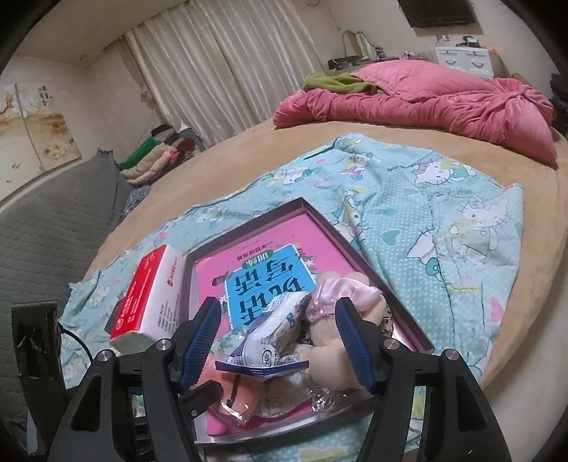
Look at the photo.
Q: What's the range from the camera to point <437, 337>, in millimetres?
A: 146 millimetres.
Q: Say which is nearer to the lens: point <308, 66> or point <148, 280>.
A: Point <148, 280>.
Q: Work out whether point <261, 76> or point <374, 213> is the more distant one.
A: Point <261, 76>.
